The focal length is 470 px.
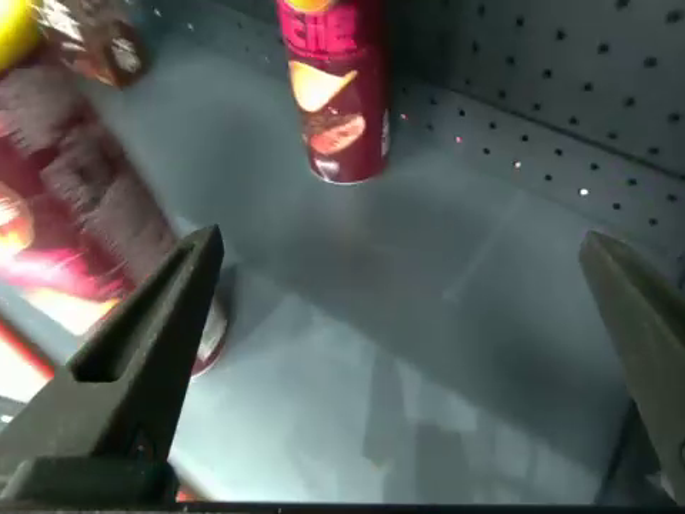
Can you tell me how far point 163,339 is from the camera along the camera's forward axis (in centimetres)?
8.6

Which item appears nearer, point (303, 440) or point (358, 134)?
point (303, 440)

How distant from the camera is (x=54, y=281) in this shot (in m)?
0.179

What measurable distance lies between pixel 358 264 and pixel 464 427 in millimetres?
126

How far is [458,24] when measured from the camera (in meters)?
0.285

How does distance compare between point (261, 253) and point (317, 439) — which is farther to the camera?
point (261, 253)

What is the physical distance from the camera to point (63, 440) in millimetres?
66

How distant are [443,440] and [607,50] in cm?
22.7

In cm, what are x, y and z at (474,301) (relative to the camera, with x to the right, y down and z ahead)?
(8.6, 3.0, 30.0)

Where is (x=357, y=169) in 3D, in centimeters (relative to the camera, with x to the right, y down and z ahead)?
(1.1, -6.4, 34.5)

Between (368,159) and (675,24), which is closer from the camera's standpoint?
(675,24)

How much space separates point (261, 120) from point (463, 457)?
12.56 inches

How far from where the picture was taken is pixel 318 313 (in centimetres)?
30.6

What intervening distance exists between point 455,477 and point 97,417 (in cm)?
21.8

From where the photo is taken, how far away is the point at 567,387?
264 mm

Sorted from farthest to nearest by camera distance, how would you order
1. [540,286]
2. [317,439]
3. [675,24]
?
1. [540,286]
2. [317,439]
3. [675,24]

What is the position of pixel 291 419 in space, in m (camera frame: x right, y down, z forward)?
(-0.029, 0.092, 0.268)

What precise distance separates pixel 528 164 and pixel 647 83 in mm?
100

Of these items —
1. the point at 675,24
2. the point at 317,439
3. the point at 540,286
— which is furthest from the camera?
the point at 540,286

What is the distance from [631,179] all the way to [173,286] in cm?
28.3

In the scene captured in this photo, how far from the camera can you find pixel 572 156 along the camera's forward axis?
297mm

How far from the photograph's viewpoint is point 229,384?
0.931 feet

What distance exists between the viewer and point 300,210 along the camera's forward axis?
0.357 m
